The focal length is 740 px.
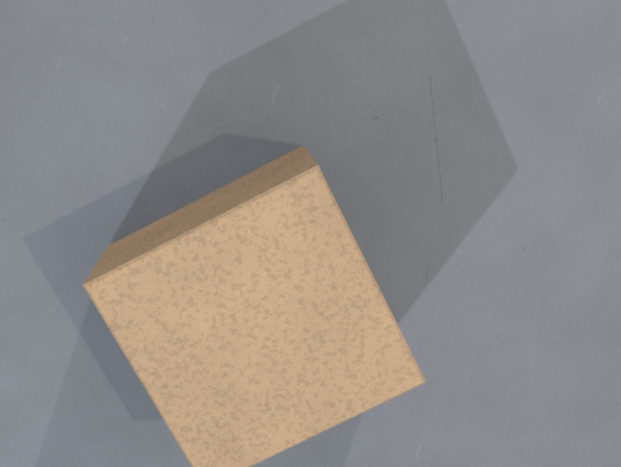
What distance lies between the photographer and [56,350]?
235 millimetres

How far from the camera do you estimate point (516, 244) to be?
242 millimetres

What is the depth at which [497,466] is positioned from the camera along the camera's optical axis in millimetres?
260

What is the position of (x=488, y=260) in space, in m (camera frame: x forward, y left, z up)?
(0.242, -0.057, -0.009)

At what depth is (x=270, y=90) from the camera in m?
0.22

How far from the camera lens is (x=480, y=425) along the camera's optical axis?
256 mm

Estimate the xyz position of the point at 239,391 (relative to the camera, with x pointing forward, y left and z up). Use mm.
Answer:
(199, 19, -42)

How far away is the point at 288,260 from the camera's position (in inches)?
7.56

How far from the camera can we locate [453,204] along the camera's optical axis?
0.24m

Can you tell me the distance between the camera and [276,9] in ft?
0.71

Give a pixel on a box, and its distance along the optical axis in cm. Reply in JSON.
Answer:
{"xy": [252, 319], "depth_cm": 19.5}
